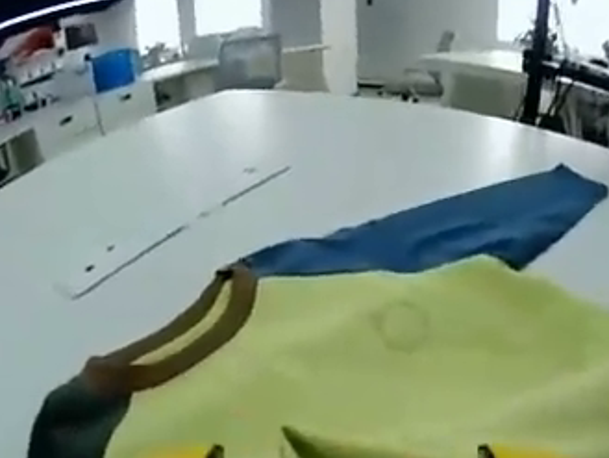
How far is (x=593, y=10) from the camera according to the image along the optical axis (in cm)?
257.2

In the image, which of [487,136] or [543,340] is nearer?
[543,340]

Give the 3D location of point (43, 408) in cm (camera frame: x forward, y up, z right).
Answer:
(17.3, -9.6, -15.7)

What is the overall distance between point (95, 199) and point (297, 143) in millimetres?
299

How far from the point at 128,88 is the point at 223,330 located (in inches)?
91.40

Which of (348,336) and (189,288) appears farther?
(189,288)

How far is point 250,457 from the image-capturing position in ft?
0.482

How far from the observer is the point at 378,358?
19.7 cm

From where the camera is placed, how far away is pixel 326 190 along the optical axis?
1.377 ft

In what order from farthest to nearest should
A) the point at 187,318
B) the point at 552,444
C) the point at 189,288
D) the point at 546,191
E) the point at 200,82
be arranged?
the point at 200,82 > the point at 546,191 > the point at 189,288 > the point at 187,318 > the point at 552,444

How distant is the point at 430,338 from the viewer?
0.672ft

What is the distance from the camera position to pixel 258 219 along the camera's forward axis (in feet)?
1.228

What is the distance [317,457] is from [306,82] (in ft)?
12.827

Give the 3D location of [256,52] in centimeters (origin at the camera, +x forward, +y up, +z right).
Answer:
(250.6, 122.3, -35.2)

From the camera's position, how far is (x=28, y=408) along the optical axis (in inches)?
7.56

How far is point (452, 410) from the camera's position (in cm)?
16.2

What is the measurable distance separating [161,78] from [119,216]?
2280 millimetres
